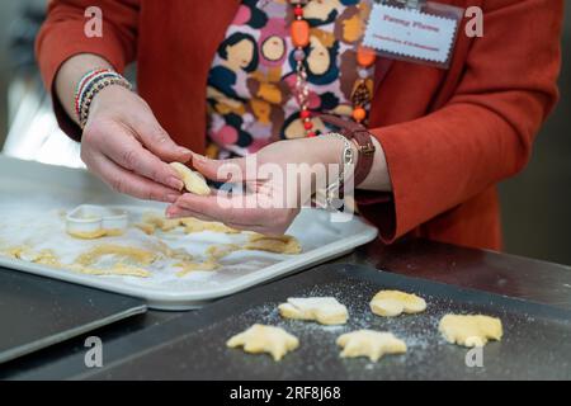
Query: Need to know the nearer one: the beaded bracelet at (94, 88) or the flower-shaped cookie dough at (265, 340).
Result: flower-shaped cookie dough
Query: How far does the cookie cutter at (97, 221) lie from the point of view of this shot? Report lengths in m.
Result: 1.34
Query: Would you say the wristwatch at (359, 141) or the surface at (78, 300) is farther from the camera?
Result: wristwatch at (359, 141)
